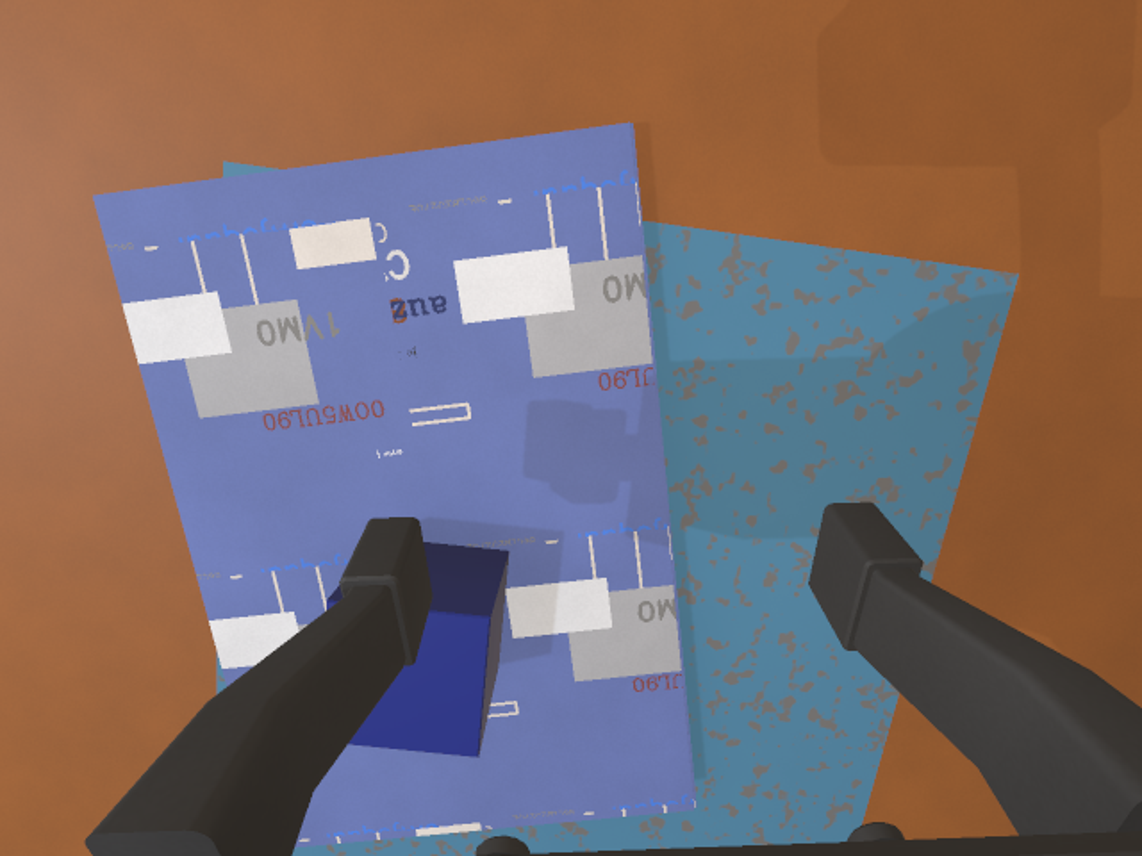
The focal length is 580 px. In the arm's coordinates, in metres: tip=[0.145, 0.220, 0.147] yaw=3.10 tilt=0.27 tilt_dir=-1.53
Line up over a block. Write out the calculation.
Block: pixel (446, 658)
Where the gripper would land: (607, 472)
Error right in the image ≈ -0.041 m
Error up in the image ≈ -0.034 m
Image right, in the arm's axes = (cos(yaw), sin(yaw)) = (cos(3.10), sin(3.10)) = (-0.999, 0.042)
Image up, in the arm's axes = (-sin(yaw), cos(yaw)) = (-0.042, -0.999)
Move = error right · image right + error up · image up = -0.041 · (-0.999, 0.042) + (-0.034) · (-0.042, -0.999) = (0.042, 0.032) m
New position = tip + move = (0.145, 0.220) + (0.042, 0.032) = (0.187, 0.252) m
Distance to move = √(0.042² + 0.032²) = 0.053 m
Lined up before the move (within 0.02 m)? 0.053 ≥ 0.02, so no
